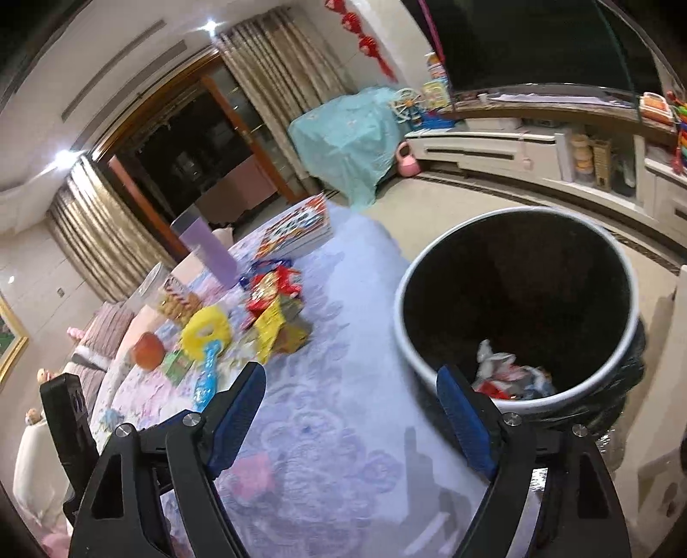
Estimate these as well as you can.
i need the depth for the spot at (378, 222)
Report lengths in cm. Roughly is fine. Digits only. 45
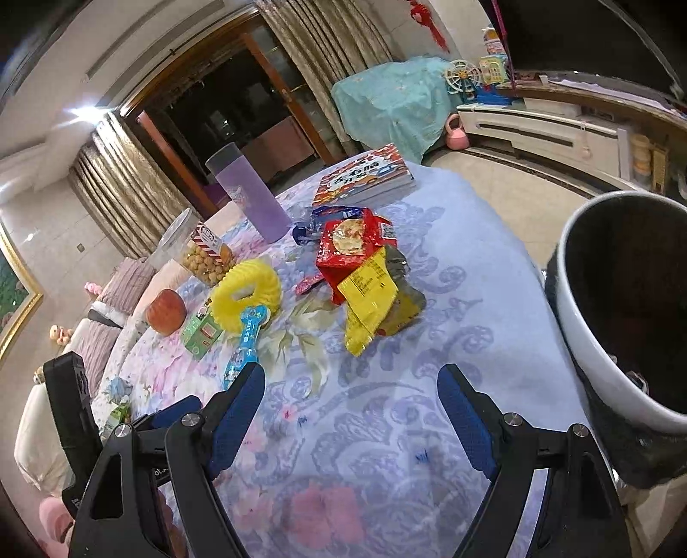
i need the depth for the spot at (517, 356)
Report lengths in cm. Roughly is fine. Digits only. 13
